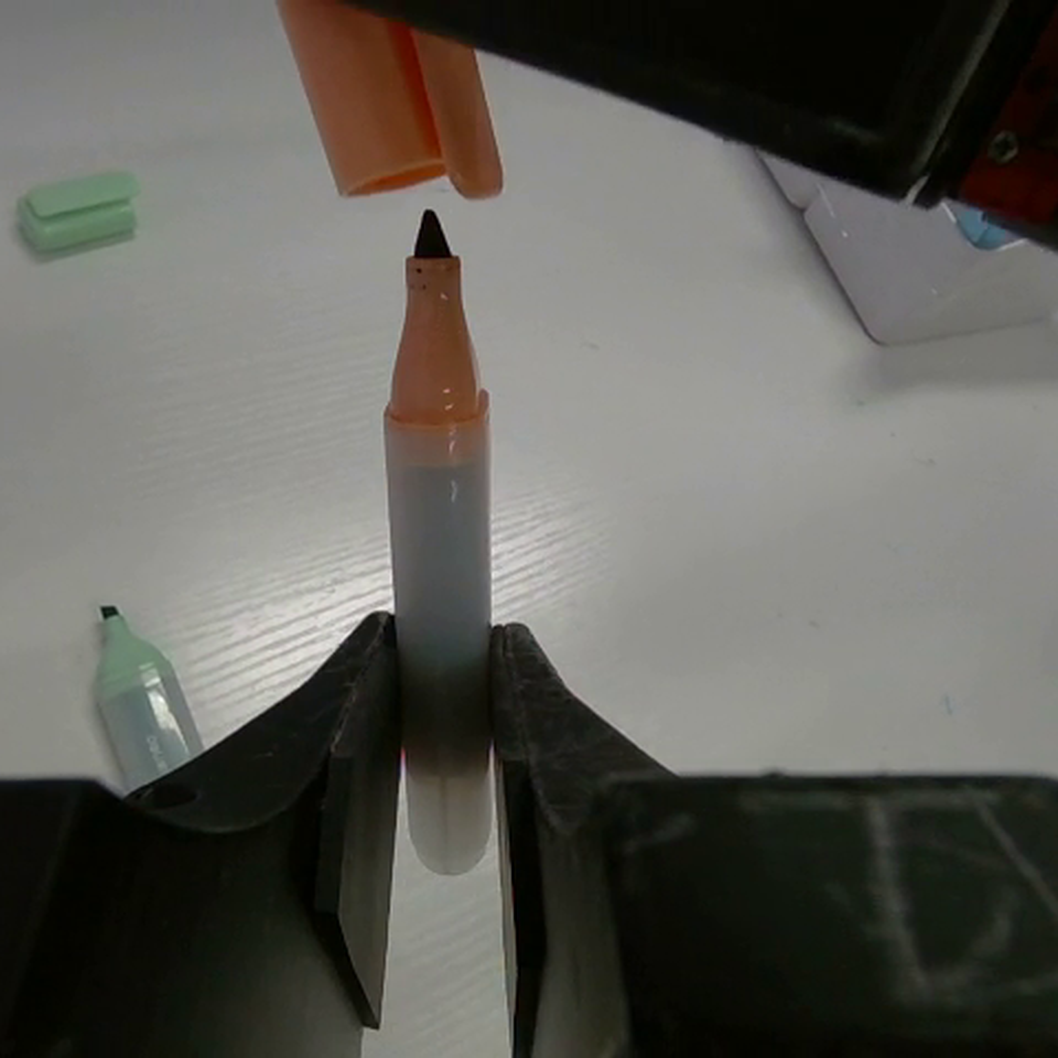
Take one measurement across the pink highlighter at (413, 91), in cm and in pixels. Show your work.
True span: about 2.0 cm
Opposite edges: (314, 115), (479, 76)
Apparent span = sqrt((479 - 314)^2 + (115 - 76)^2) = 170 px
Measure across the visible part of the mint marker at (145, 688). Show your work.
True span: about 2.4 cm
Opposite edges: (99, 705), (177, 677)
Apparent span = sqrt((177 - 99)^2 + (705 - 677)^2) = 83 px
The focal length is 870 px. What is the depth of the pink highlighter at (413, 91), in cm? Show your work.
Depth = focal length * true span / apparent span = 870 * 2.0 / 170 = 10.2 cm
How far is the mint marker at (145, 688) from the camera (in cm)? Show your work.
Depth = focal length * true span / apparent span = 870 * 2.4 / 83 = 25.2 cm
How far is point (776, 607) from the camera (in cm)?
35.4
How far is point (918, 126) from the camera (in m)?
0.063
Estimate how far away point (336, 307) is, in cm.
35.9
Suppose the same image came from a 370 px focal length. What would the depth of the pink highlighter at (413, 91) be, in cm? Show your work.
Depth = focal length * true span / apparent span = 370 * 2.0 / 170 = 4.4 cm
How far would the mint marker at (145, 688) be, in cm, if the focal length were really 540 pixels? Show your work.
Depth = focal length * true span / apparent span = 540 * 2.4 / 83 = 15.6 cm
